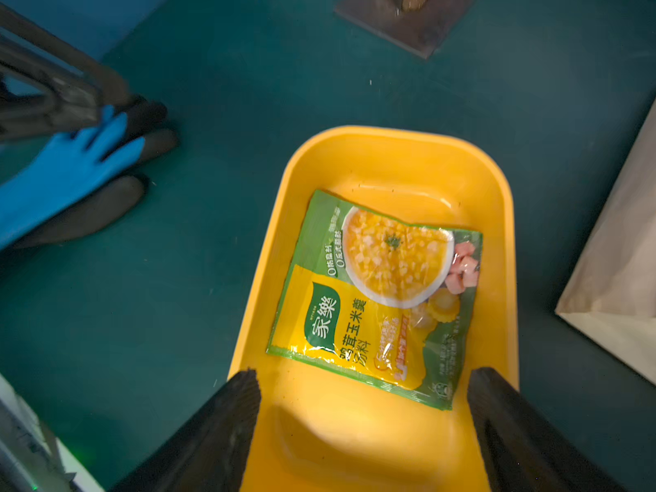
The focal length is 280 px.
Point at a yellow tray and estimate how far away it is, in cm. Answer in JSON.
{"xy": [340, 434], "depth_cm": 21.0}
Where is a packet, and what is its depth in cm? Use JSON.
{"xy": [376, 308], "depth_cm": 22.4}
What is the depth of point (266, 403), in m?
0.21
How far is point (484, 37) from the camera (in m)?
0.35
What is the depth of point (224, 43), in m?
0.37
